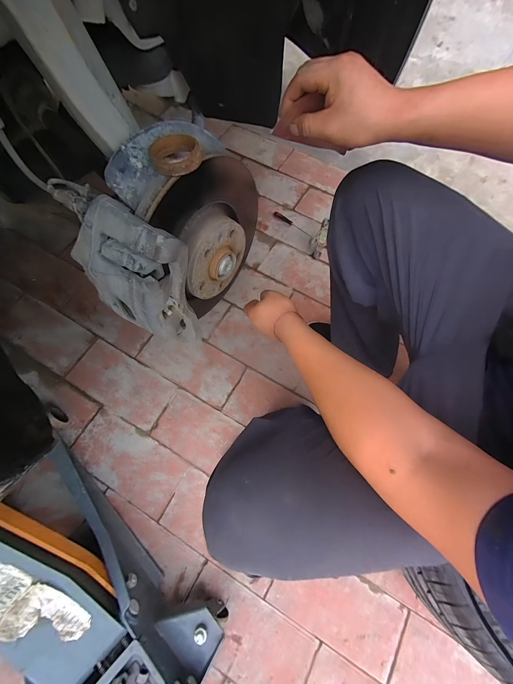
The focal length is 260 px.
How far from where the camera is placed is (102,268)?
36.3 centimetres

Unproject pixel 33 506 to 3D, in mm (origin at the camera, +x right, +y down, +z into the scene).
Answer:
(-549, 405, 634)

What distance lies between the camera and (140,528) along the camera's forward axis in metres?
0.636

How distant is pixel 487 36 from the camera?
1120 mm

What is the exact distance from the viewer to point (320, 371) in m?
0.303

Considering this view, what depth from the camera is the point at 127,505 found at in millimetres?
648

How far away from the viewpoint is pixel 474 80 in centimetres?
25.7

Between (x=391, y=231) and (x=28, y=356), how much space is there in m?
0.976

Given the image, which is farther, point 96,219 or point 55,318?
point 55,318

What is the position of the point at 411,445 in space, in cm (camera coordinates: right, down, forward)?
(13.2, 8.8, 21.9)

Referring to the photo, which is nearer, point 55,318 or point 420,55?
point 55,318

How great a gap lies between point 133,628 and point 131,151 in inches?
30.92

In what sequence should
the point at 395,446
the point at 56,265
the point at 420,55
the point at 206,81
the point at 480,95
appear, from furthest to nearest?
the point at 420,55 → the point at 56,265 → the point at 206,81 → the point at 480,95 → the point at 395,446

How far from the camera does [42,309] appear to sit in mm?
792

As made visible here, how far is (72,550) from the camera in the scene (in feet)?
1.642

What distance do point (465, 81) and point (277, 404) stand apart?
26.00 inches

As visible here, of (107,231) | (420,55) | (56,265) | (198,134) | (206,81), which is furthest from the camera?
(420,55)

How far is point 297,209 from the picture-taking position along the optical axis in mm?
968

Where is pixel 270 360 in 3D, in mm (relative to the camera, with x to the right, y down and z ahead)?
(42, 56, 776)

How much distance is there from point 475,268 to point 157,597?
84.9cm

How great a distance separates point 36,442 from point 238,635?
2.043 ft

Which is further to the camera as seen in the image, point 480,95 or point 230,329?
point 230,329

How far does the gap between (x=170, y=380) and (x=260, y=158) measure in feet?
3.256
